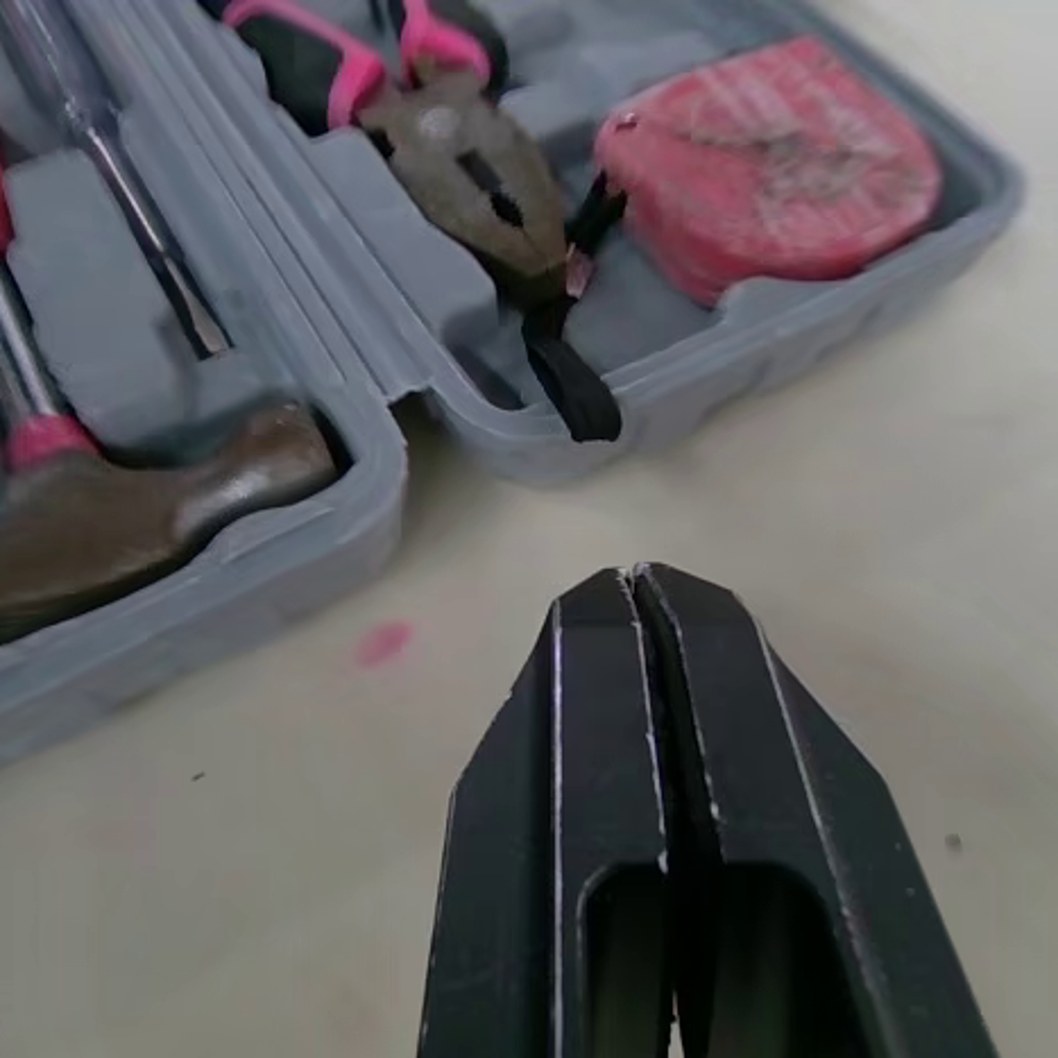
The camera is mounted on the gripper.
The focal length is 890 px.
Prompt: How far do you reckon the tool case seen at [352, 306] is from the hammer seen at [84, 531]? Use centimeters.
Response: ~5.4cm

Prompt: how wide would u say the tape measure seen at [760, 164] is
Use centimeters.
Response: ~5.8cm

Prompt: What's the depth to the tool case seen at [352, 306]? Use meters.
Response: ~0.146m

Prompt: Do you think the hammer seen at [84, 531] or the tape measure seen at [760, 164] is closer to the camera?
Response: The hammer

